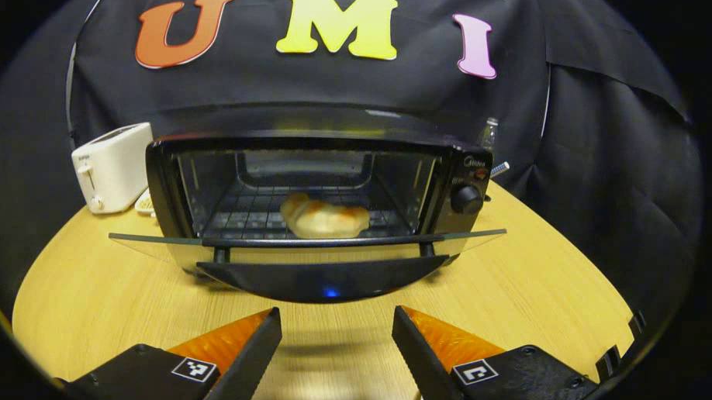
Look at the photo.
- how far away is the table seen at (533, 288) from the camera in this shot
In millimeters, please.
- 270 mm
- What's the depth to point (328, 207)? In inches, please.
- 9.5 in
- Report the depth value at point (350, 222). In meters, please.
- 0.241 m
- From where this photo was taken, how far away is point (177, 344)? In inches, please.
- 6.0 in
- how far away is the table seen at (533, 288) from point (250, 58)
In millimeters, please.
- 789 mm
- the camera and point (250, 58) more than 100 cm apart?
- no
